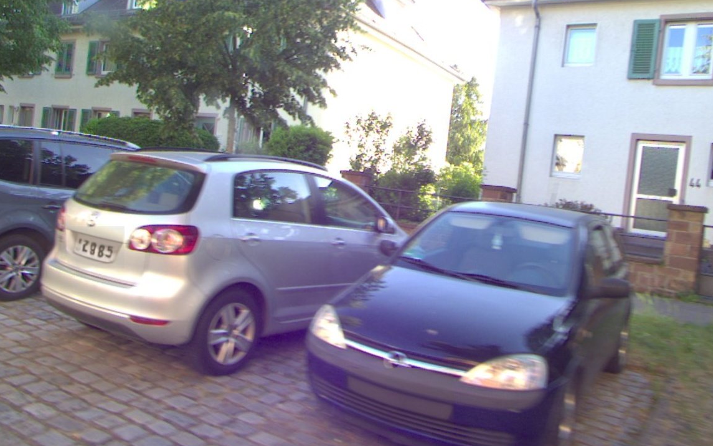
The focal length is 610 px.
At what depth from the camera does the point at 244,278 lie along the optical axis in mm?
4517

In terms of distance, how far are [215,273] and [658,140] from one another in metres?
12.8

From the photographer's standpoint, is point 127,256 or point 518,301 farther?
point 127,256

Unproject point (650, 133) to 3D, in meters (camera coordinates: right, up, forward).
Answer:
(6.86, 2.01, 14.13)

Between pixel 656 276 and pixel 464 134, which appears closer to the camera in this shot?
pixel 656 276

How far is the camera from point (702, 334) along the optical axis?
23.3ft

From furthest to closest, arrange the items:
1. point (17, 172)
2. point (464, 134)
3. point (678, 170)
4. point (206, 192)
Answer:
point (464, 134) → point (678, 170) → point (17, 172) → point (206, 192)

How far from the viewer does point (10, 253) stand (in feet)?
19.5

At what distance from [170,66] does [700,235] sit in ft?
30.8

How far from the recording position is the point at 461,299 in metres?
3.66

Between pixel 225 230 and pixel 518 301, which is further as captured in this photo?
pixel 225 230

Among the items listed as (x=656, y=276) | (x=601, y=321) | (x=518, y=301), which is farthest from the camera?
(x=656, y=276)

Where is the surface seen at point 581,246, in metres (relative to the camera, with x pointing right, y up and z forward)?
(1.59, -0.16, 4.30)

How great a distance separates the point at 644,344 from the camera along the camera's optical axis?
254 inches

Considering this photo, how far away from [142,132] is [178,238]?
14.8 meters

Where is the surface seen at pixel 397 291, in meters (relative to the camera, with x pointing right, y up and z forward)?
(0.26, -0.41, 3.89)

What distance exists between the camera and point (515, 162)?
15.9m

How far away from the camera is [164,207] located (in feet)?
14.7

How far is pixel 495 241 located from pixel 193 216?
2.59 m

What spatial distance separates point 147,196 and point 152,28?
18.7 feet

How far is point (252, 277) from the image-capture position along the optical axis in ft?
15.1

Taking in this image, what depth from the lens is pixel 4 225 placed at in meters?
5.82

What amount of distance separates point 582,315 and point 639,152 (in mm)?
12004
